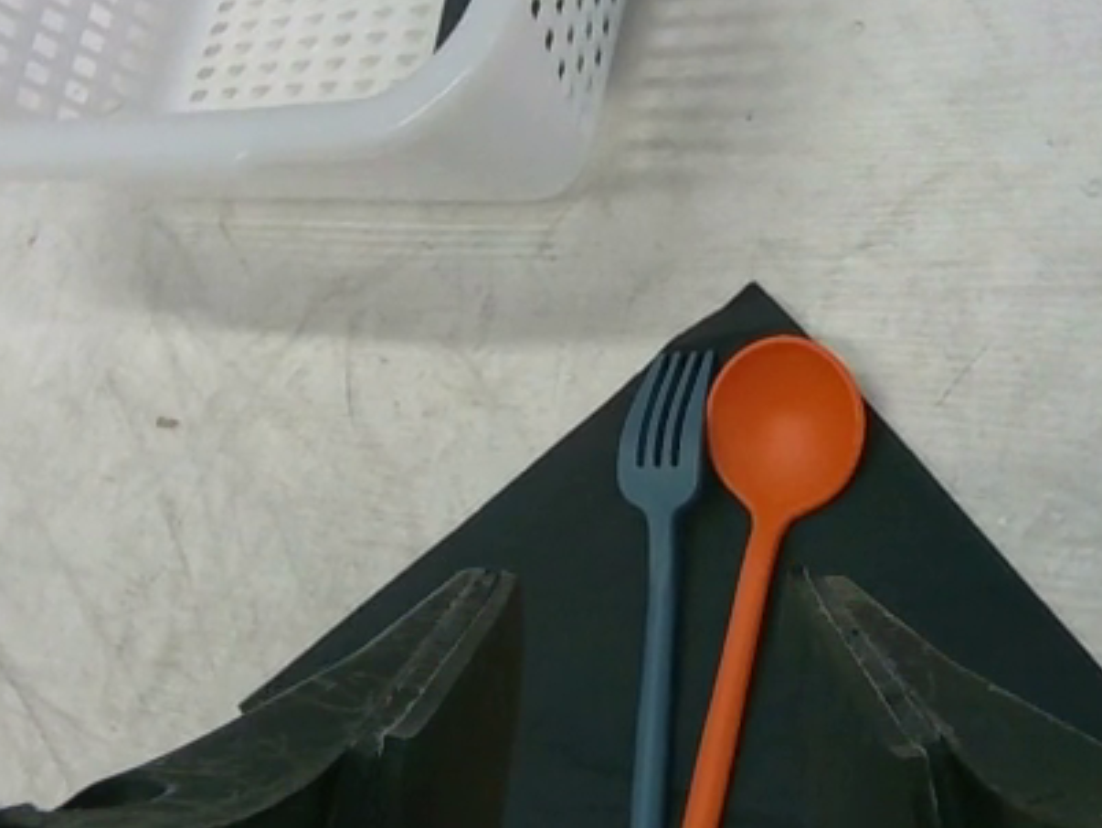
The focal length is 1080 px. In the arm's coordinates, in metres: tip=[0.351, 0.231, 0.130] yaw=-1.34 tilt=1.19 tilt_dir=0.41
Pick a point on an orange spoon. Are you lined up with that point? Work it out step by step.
Orange spoon: at (782, 409)
Where the gripper would land if it went straight down: (853, 659)
Error right in the image ≈ -0.012 m
Error up in the image ≈ 0.061 m
Image right, in the arm's axes = (cos(yaw), sin(yaw)) = (cos(-1.34), sin(-1.34)) = (0.229, -0.973)
Image up, in the arm's axes = (-sin(yaw), cos(yaw)) = (0.973, 0.229)
Move = error right * image right + error up * image up = -0.012 * (0.229, -0.973) + 0.061 * (0.973, 0.229) = (0.057, 0.026) m
New position = tip + move = (0.351, 0.231) + (0.057, 0.026) = (0.408, 0.257) m
Length of the move = sqrt(0.057^2 + 0.026^2) = 0.063 m
Lined up (within 0.02 m)? 0.063 >= 0.02, so no
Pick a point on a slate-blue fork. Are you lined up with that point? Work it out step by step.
Slate-blue fork: at (662, 464)
Where the gripper would land if it went straight down: (853, 659)
Error right in the image ≈ -0.045 m
Error up in the image ≈ 0.051 m
Image right, in the arm's axes = (cos(yaw), sin(yaw)) = (cos(-1.34), sin(-1.34)) = (0.229, -0.973)
Image up, in the arm's axes = (-sin(yaw), cos(yaw)) = (0.973, 0.229)
Move = error right * image right + error up * image up = -0.045 * (0.229, -0.973) + 0.051 * (0.973, 0.229) = (0.039, 0.055) m
New position = tip + move = (0.351, 0.231) + (0.039, 0.055) = (0.390, 0.286) m
Length of the move = sqrt(0.039^2 + 0.055^2) = 0.067 m
Lined up (within 0.02 m)? 0.067 >= 0.02, so no
